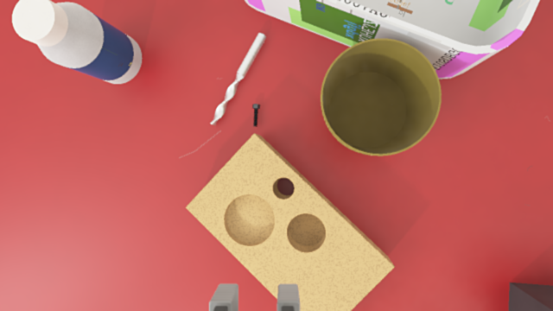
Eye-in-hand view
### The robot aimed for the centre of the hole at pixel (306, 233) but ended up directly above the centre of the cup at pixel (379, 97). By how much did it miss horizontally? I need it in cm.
11.1

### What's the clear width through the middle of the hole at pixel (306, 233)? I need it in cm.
3.1

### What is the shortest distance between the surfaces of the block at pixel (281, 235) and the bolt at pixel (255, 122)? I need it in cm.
0.8

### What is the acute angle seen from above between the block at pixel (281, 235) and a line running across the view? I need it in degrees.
43

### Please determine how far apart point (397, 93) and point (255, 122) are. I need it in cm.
12.2

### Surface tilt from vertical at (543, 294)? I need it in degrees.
0

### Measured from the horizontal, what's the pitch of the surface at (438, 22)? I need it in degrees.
0

